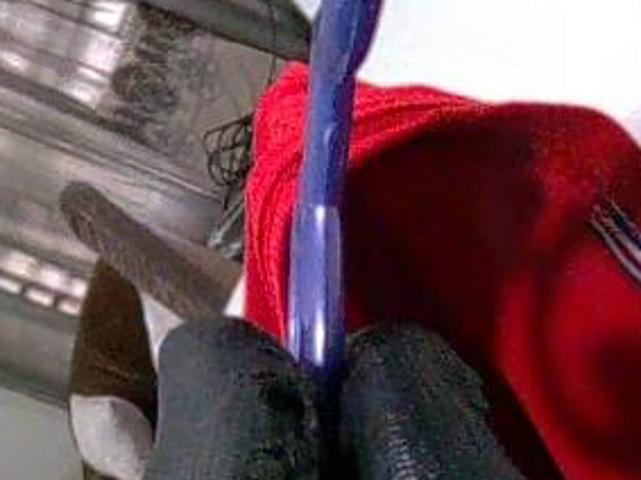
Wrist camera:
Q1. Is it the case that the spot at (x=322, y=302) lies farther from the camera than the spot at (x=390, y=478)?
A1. Yes.

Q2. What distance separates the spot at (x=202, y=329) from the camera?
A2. Roughly 3.5 inches.

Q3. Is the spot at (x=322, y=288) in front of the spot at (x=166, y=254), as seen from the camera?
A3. Yes.

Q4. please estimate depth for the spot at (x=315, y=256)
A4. Roughly 3.7 inches.

